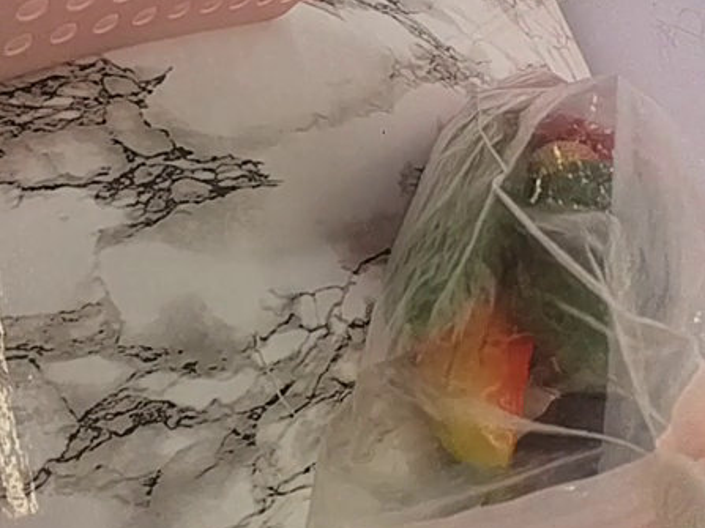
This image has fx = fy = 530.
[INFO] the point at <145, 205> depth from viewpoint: 15.5 cm
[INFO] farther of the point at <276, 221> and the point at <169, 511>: The point at <276, 221>
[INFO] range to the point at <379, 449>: 18.3 cm
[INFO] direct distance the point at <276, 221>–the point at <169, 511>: 10.5 cm
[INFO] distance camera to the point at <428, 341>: 20.1 cm
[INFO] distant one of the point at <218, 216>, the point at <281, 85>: The point at <281, 85>
